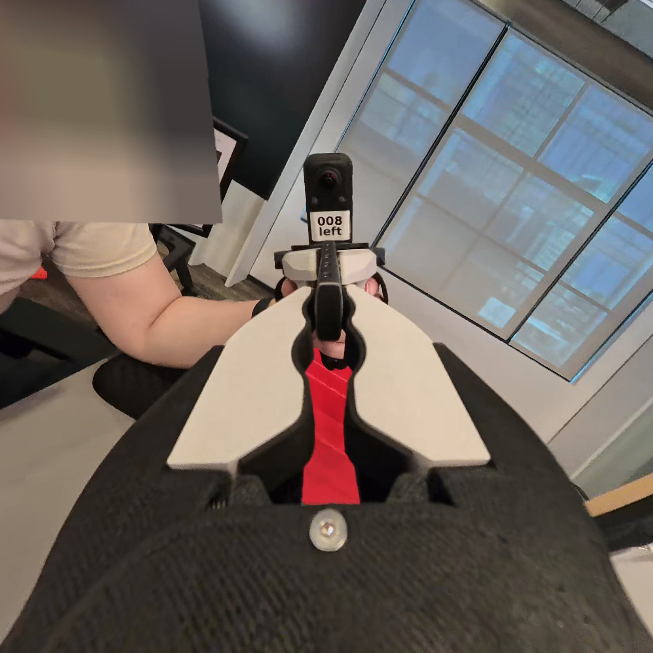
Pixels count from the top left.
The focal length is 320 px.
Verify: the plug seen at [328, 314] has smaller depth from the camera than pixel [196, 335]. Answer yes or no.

Yes

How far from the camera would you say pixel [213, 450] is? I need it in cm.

About 6.8cm

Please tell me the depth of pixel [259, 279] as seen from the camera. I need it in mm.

About 3058mm

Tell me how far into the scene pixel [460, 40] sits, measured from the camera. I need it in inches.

About 91.5in

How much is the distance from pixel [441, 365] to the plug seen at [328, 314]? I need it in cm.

About 4.1cm

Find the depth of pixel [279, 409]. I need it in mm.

About 77mm

